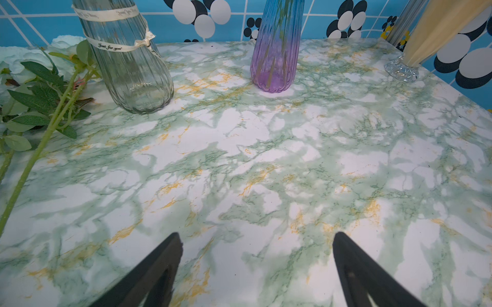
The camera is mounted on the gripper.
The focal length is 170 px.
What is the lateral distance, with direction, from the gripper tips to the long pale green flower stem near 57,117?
29.5 centimetres to the left, roughly.
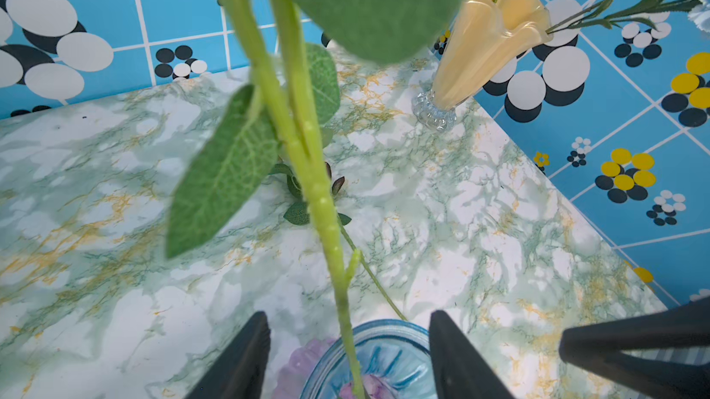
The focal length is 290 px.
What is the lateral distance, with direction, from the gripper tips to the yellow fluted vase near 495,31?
20.2 centimetres to the right, roughly.
